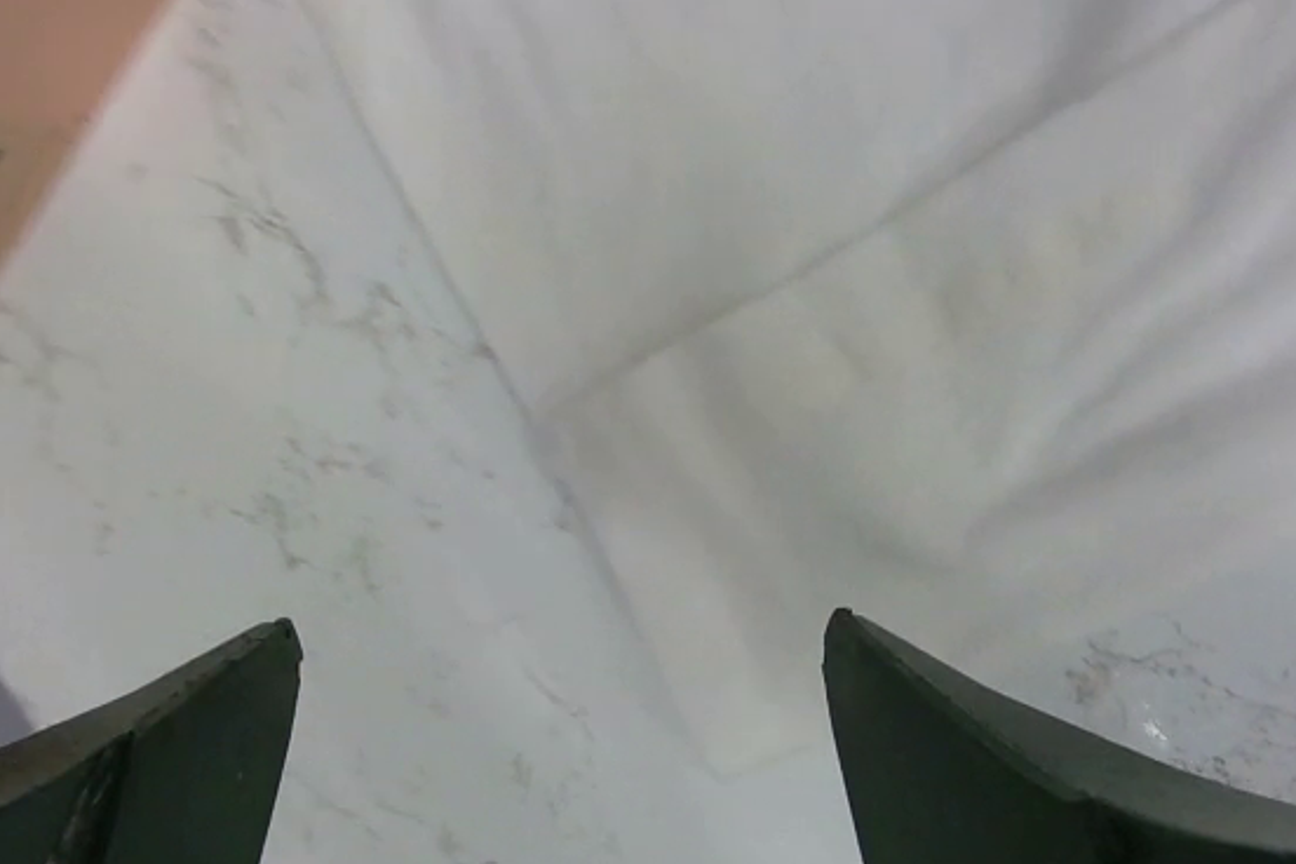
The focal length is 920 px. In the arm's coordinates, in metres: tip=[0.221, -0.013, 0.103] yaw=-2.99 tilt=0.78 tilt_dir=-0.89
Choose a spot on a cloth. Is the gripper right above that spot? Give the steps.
Cloth: pixel (879, 275)
Where the gripper would land: (720, 525)
Offset right in the image: about 0.033 m
Offset up in the image: about 0.059 m
Image right, in the arm's axes = (cos(yaw), sin(yaw)) = (cos(-2.99), sin(-2.99)) = (-0.989, -0.151)
Image up, in the arm's axes = (-sin(yaw), cos(yaw)) = (0.151, -0.989)
Move = offset right * image right + offset up * image up = 0.033 * (-0.989, -0.151) + 0.059 * (0.151, -0.989) = (-0.024, -0.063) m
New position = tip + move = (0.221, -0.013) + (-0.024, -0.063) = (0.197, -0.076) m
Length of the move = sqrt((-0.024)^2 + (-0.063)^2) = 0.067 m
Lined up (within 0.02 m)? 0.067 >= 0.02, so no
